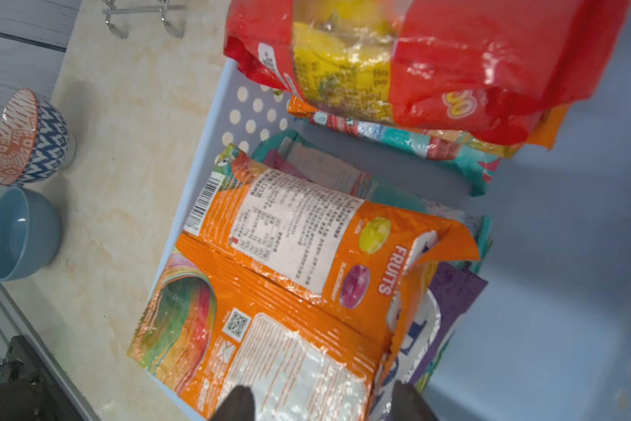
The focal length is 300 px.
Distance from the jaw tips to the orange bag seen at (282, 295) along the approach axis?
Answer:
4.5 centimeters
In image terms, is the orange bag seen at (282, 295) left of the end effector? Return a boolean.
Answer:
True
